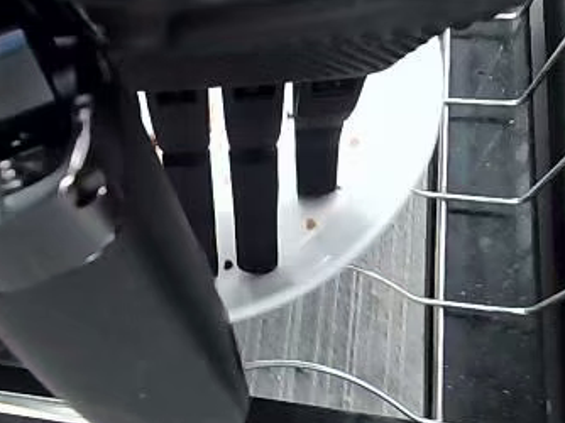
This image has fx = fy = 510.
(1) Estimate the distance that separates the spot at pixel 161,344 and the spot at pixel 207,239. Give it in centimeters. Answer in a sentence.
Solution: In the real scene, the spot at pixel 161,344 and the spot at pixel 207,239 are separated by 7.9 centimeters, point to point.
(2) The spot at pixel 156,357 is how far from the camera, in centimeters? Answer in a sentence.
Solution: The range from the camera to the spot at pixel 156,357 is 7.2 centimeters.
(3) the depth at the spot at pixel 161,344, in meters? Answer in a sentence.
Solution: Seen from the camera, the spot at pixel 161,344 lies at a depth of 0.071 meters.
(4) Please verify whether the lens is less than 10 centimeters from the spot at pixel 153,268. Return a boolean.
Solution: True
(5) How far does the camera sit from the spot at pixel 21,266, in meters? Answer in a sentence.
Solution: In this image, the depth of the spot at pixel 21,266 is roughly 0.053 meters.
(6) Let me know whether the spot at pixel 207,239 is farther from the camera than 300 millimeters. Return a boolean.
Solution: False
